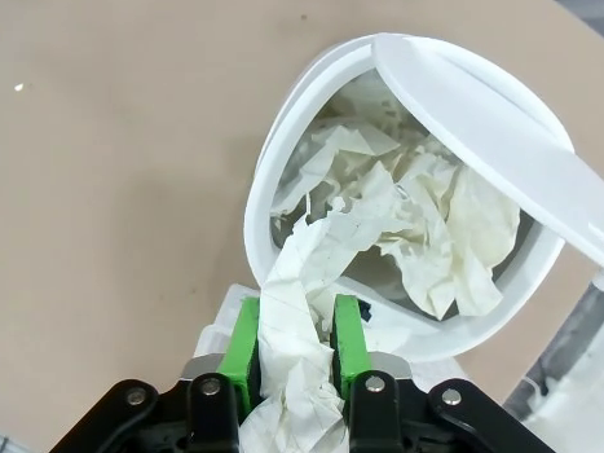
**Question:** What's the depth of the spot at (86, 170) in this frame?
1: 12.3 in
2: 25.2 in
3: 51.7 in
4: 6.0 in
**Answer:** 1: 12.3 in

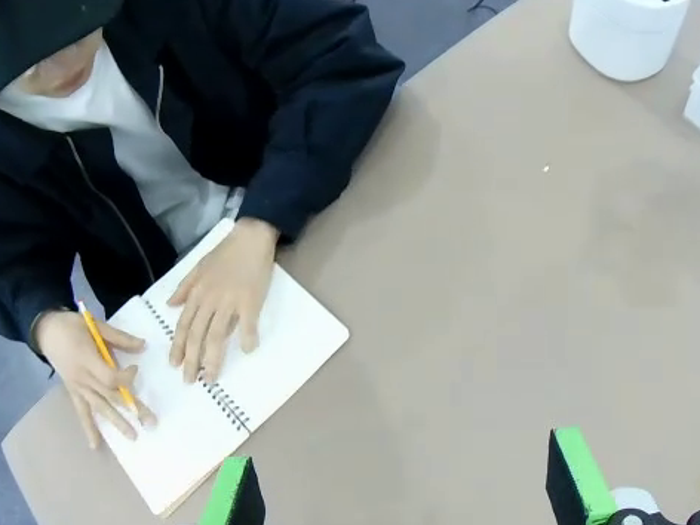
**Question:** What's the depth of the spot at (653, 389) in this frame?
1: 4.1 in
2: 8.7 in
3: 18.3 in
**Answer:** 3: 18.3 in

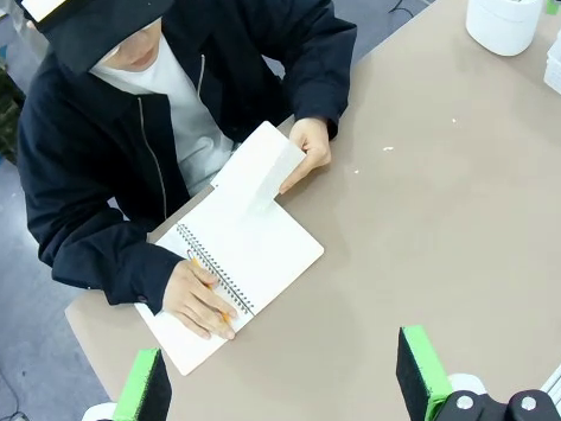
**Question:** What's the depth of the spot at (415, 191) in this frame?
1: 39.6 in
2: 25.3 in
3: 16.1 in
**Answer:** 2: 25.3 in

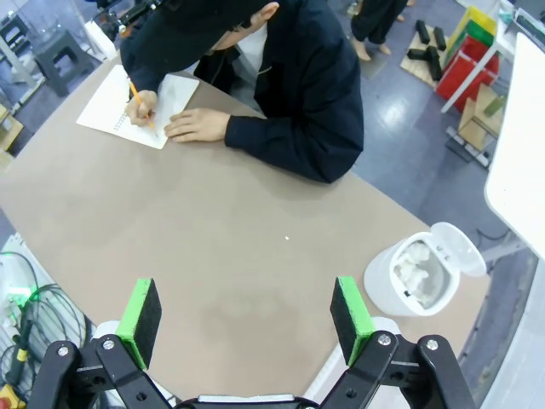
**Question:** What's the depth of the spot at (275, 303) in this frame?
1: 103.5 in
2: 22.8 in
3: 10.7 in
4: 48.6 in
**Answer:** 2: 22.8 in

